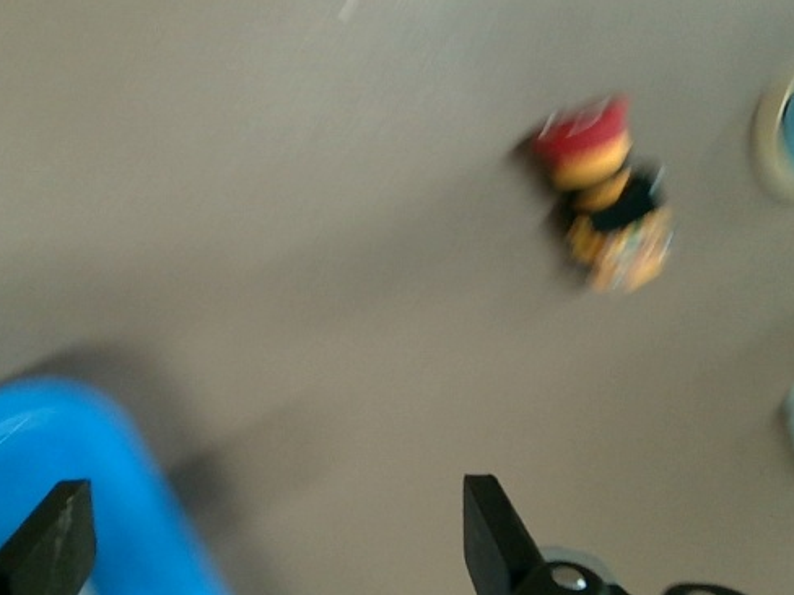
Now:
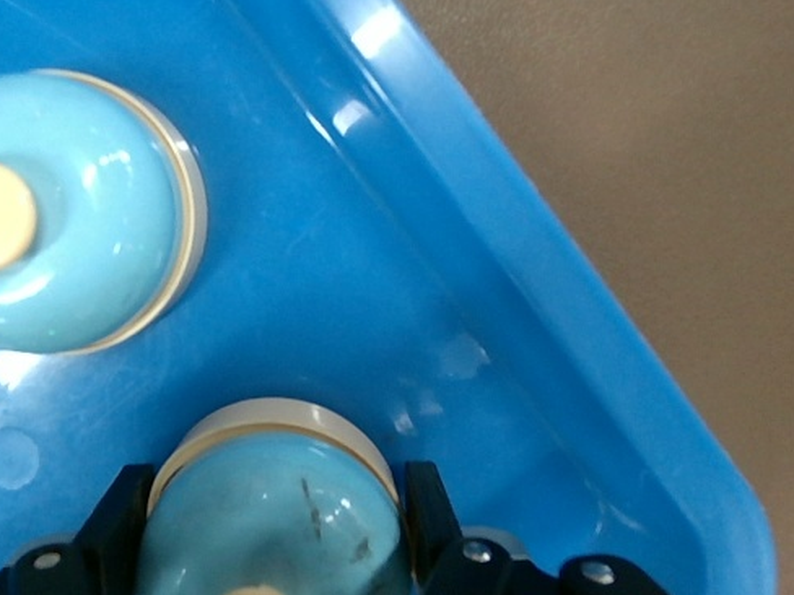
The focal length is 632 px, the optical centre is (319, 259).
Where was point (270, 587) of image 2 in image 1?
out of view
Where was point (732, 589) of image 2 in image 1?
out of view
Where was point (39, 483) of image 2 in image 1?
out of view
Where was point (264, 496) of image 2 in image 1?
out of view
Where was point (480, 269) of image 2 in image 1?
out of view
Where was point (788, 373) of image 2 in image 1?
out of view
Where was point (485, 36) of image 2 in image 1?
[260, 540]
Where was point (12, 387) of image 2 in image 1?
out of view
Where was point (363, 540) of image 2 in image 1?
out of view
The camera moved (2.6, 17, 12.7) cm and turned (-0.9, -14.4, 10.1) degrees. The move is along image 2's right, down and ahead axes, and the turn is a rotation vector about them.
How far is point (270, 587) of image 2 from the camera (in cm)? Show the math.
In image 1: out of view, so can't triangulate
Depth: about 11.7 cm
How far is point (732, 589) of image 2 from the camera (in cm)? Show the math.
In image 1: out of view, so can't triangulate
Depth: about 13.1 cm
